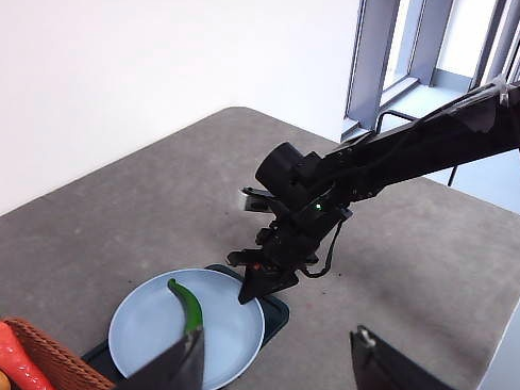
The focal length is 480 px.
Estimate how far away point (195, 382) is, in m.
0.12
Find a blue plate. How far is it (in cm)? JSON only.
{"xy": [148, 322], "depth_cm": 67.9}
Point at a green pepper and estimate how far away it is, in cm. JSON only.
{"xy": [190, 304], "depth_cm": 70.2}
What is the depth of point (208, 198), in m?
0.92
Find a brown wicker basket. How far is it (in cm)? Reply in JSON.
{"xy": [77, 383], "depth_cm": 54.9}
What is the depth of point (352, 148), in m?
0.51
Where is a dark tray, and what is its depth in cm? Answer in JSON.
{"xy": [275, 311], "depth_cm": 70.6}
